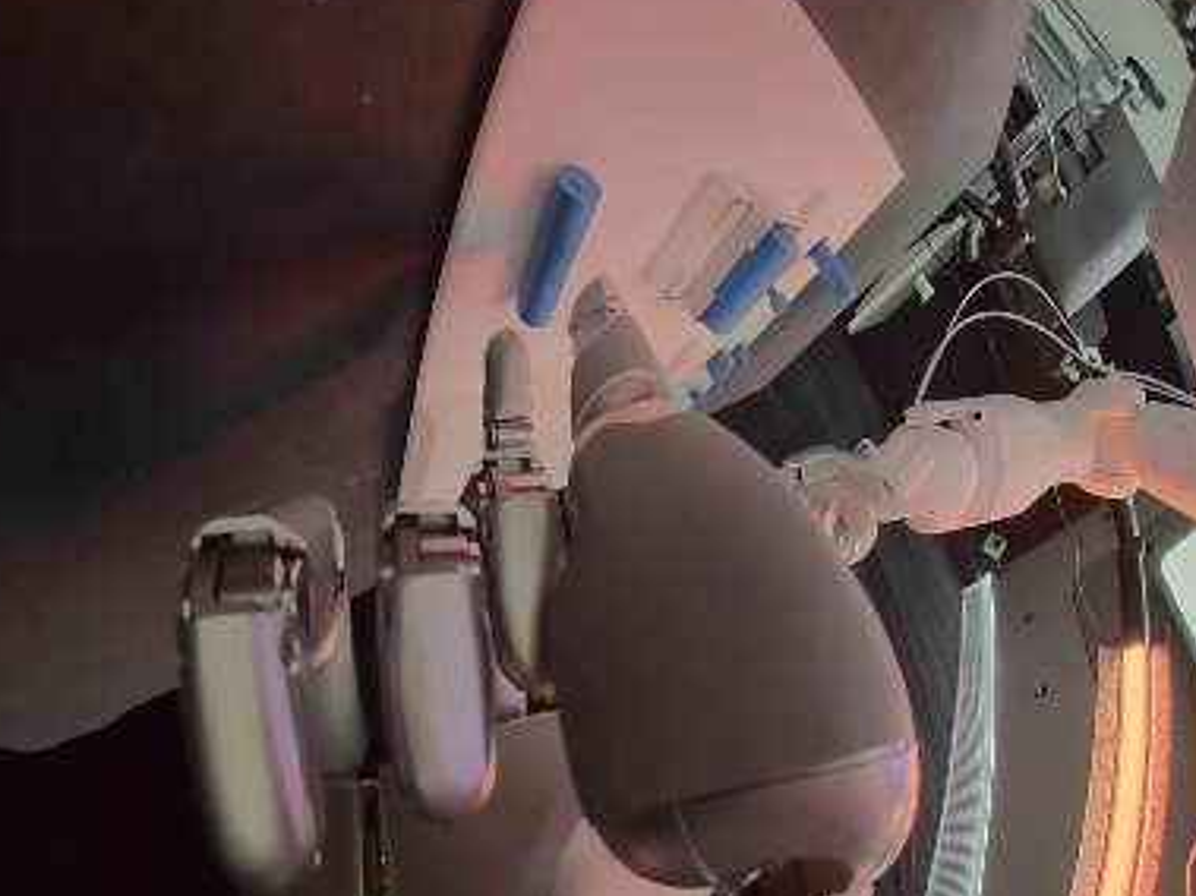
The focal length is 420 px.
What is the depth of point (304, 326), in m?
0.108
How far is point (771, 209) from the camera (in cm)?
18.1
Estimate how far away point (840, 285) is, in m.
0.273
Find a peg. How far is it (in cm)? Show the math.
Pixel: (556, 241)
Endpoints: (526, 324), (583, 170)
Span in pixels = √((583 − 526)² + (324 − 170)²) = 164 px
Actual span ≈ 4.9 cm
Distance = focal length × actual span / span in pixels = 420 × 4.9 / 164 = 12.5 cm
